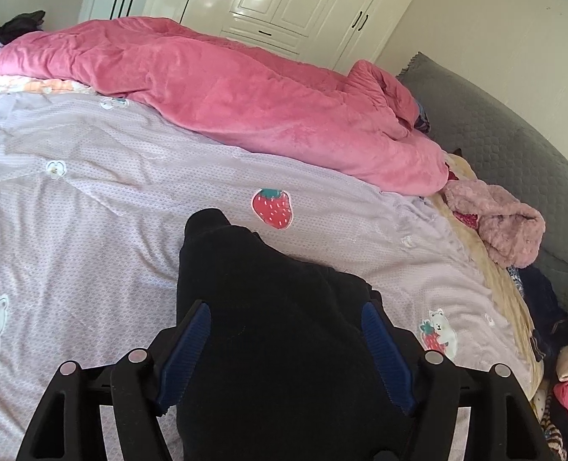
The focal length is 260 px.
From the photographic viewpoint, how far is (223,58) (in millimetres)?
406

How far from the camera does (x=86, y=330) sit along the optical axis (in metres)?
0.164

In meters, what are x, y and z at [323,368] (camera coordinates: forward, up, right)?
(0.178, -0.106, 0.030)

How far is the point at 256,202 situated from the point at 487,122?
153.4 centimetres

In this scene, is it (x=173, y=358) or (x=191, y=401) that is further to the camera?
(x=191, y=401)

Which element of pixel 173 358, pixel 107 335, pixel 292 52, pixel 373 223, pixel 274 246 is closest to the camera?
pixel 173 358

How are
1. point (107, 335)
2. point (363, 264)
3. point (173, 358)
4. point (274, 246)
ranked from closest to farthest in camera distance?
point (173, 358) < point (107, 335) < point (274, 246) < point (363, 264)

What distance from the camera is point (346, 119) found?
1.529 feet

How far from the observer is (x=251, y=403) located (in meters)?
0.145

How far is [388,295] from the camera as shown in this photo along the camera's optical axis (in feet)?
1.103

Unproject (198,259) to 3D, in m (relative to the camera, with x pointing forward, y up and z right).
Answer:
(0.218, -0.025, -0.074)

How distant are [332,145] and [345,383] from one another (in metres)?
0.384

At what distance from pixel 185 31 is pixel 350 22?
70.52 inches

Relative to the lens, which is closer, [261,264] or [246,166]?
[261,264]

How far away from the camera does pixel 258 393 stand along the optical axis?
0.151m

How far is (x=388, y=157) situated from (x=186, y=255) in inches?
18.25

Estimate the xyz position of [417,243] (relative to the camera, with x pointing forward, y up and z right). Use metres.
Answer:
(0.472, -0.023, 0.266)

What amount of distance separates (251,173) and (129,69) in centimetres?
37.4

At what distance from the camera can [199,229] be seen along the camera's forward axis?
245 millimetres

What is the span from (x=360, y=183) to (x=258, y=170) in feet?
0.711

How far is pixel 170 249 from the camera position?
25.7 cm

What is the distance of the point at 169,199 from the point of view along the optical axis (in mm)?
293

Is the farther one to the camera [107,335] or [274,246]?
[274,246]
